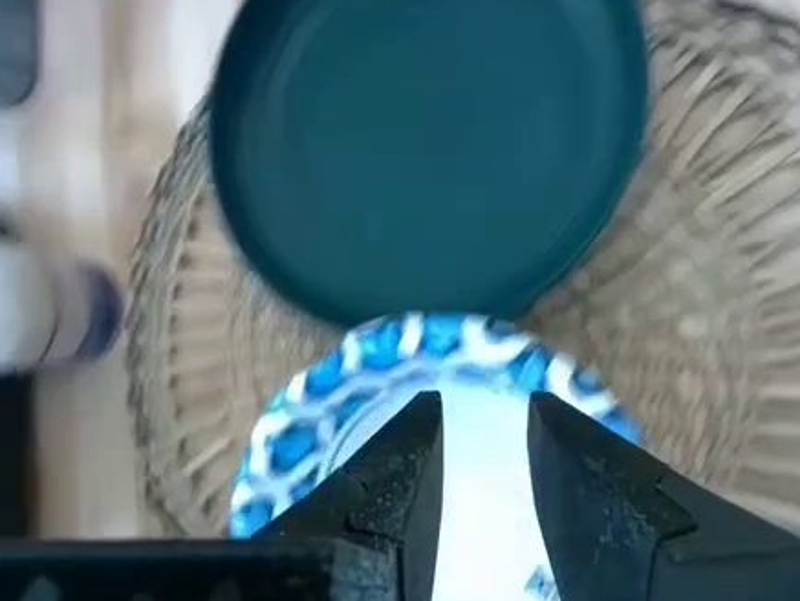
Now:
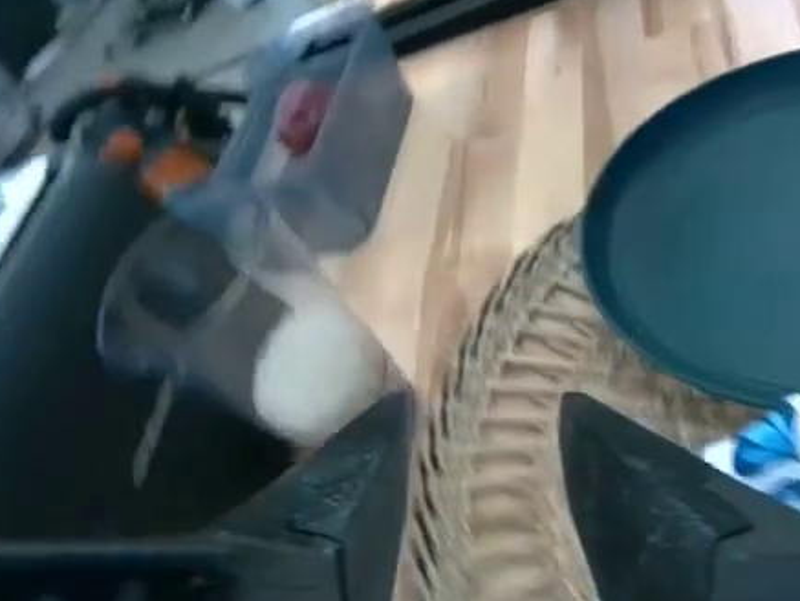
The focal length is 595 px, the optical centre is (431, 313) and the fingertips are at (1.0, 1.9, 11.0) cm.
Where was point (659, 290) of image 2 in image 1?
[290, 196]
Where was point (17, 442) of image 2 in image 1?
out of view
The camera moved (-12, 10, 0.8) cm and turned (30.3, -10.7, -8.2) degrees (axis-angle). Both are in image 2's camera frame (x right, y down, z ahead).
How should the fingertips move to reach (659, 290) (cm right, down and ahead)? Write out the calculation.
Same point in image 1: (290, 196)
Lens distortion: small
Without the rotation = (290, 196) rotated by (-30.3, 10.7, 8.2) degrees = (398, 507)
Parallax in x = 398 - 659 = -261 px
Pixels from centre = 398 - 431 = -33 px
Depth = (focal length × move right - pixels from centre × move ahead) / parallax = (595 × (-12) - (-33) × 0.8) / (-261) = (-7140 - (-26.4)) / (-261) = -7113.6 / (-261) = 27.3 cm
Right of the camera = (x - centre x) × depth / focal length = (659 - 431) × 27.3 / 595 = 10.5 cm
Down from the camera = (y - centre y) × depth / focal length = (290 - 313) × 27.3 / 595 = -1.1 cm
Offset = (right, down, depth) - fingertips = (10.5, -1.1, 27.3) - (1.0, 1.9, 11.0) = (9.5, -3.0, 16.3) cm
Between the fingers? no
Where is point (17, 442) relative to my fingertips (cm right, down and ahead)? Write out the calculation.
Same point in image 1: out of view, so can't triangulate
Depth ≈ 20.9 cm
Right of the camera ≈ -14.8 cm
Down from the camera ≈ 4.6 cm
Offset = (right, down, depth) - fingertips = (-14.8, 4.6, 20.9) - (1.0, 1.9, 11.0) = (-15.8, 2.7, 9.9) cm
Between the fingers? no
